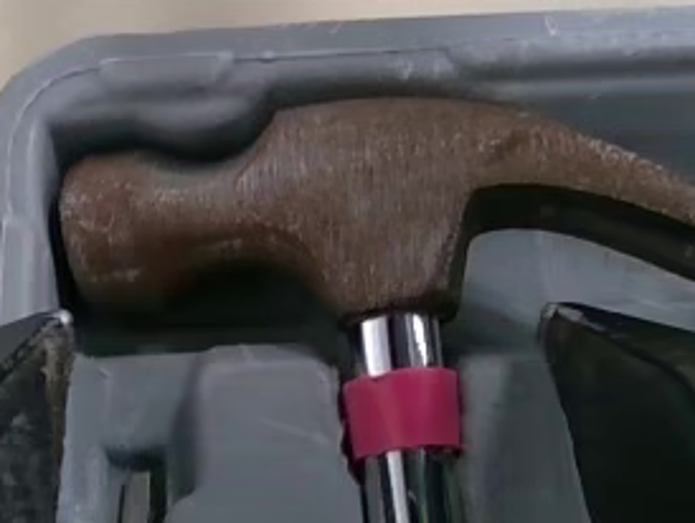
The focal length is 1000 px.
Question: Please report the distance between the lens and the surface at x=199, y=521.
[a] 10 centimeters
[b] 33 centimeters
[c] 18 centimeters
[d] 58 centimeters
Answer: [a] 10 centimeters

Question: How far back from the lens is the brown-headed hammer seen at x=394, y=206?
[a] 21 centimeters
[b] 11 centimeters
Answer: [b] 11 centimeters

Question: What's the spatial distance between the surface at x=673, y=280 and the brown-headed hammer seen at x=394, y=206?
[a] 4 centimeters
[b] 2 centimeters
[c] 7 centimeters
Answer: [a] 4 centimeters

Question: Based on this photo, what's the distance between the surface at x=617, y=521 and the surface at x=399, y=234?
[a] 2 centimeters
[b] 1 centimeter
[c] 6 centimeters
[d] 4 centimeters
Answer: [d] 4 centimeters

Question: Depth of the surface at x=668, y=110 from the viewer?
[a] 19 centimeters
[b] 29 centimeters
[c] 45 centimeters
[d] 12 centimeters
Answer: [d] 12 centimeters

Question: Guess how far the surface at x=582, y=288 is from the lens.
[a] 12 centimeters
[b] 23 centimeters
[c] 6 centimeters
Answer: [a] 12 centimeters

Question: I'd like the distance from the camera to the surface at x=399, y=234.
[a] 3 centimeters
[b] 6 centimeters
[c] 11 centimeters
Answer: [c] 11 centimeters

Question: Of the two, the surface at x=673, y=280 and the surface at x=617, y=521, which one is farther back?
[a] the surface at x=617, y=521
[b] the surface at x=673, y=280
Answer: [b] the surface at x=673, y=280

